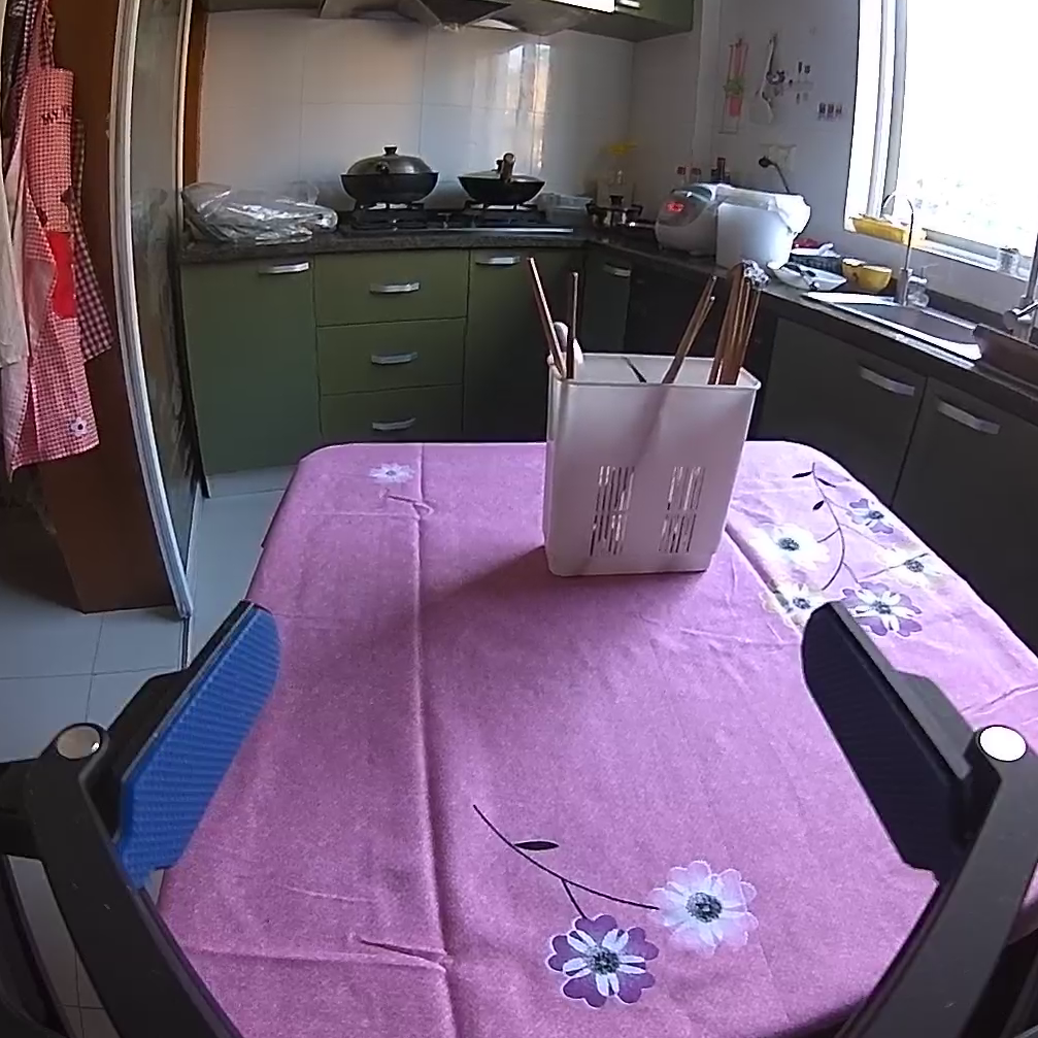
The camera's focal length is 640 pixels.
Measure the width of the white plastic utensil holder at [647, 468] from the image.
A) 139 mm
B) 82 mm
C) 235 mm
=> A) 139 mm
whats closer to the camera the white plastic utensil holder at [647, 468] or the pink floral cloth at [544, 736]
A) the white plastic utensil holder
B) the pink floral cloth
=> B) the pink floral cloth
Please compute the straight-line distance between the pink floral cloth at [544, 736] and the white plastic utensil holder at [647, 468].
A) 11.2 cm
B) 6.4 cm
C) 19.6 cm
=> C) 19.6 cm
